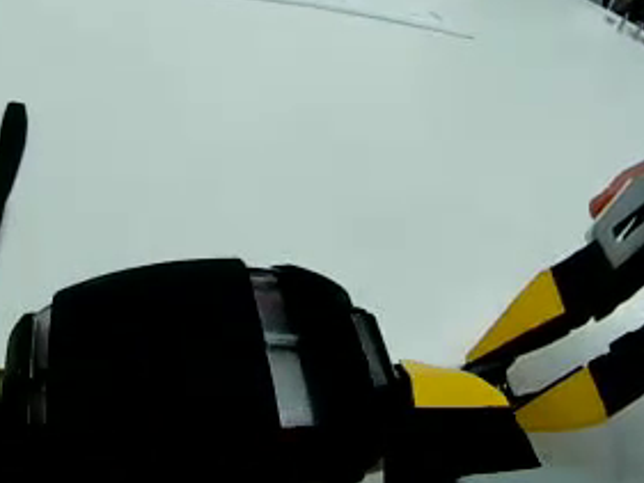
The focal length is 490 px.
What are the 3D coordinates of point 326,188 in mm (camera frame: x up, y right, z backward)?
(27, 2, -249)

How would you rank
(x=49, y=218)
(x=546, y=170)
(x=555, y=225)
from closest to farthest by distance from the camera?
(x=49, y=218) → (x=555, y=225) → (x=546, y=170)

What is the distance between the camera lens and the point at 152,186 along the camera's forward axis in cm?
21.0

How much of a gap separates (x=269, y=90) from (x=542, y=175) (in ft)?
0.697

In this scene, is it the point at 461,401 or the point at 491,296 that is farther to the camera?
the point at 491,296

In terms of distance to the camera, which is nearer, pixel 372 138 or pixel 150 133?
pixel 150 133

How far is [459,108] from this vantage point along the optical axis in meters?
0.362

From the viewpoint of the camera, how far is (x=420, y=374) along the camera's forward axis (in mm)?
105

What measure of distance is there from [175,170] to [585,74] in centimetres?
60.9

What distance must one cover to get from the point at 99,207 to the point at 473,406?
0.168 metres

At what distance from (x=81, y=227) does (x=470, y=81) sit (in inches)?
13.92

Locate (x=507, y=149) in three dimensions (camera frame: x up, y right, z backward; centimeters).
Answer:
(6.2, 14.3, -34.6)

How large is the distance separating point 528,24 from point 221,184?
0.643 meters

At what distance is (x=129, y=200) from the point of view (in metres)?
0.201

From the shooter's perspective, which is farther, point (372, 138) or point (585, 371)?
point (372, 138)

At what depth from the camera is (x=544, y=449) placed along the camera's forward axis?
0.189 m

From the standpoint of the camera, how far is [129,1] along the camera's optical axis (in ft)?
1.039

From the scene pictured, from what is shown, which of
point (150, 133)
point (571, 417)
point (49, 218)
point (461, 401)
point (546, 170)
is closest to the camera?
point (461, 401)

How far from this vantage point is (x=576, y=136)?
0.418 meters

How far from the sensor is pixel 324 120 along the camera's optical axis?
0.290 metres

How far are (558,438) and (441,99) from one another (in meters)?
0.261

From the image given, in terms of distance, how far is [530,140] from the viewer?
370mm

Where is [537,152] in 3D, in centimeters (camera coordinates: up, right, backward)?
(6.3, 17.7, -36.1)
